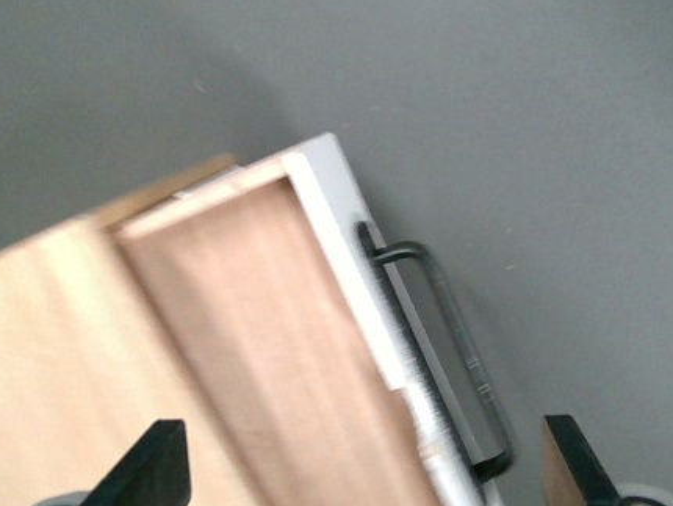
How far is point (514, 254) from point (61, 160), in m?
Around 0.400 m.
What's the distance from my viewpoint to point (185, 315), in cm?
Around 42.4 cm.
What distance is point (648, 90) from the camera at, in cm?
Around 43.5 cm.
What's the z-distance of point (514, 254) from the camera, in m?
Around 0.498 m.
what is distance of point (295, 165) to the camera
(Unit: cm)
Around 31.3 cm.
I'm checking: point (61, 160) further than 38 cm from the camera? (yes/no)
Yes.
